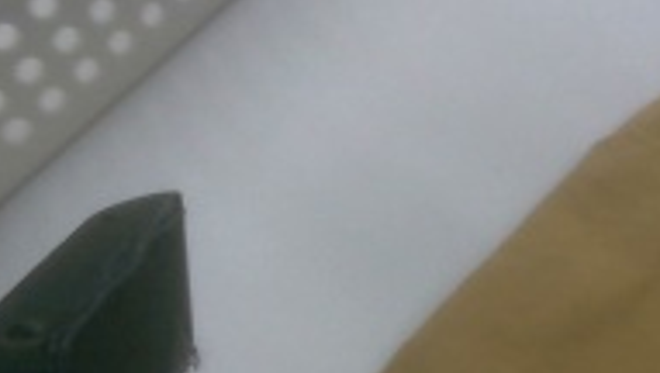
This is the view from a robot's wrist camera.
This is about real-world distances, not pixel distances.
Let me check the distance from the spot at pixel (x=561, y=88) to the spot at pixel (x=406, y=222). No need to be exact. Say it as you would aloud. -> Seven centimetres.
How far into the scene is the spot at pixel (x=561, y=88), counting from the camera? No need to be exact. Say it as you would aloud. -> Twenty-five centimetres.
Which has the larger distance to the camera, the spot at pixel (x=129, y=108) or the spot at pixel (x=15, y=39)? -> The spot at pixel (x=129, y=108).
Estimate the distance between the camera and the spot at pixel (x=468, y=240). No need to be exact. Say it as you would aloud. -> Twenty-three centimetres.
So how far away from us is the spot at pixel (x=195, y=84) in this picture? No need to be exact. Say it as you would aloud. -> Twenty-eight centimetres.
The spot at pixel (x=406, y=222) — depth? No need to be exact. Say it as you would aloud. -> Twenty-four centimetres.
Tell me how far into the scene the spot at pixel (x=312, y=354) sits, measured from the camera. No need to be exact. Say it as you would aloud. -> Twenty-two centimetres.
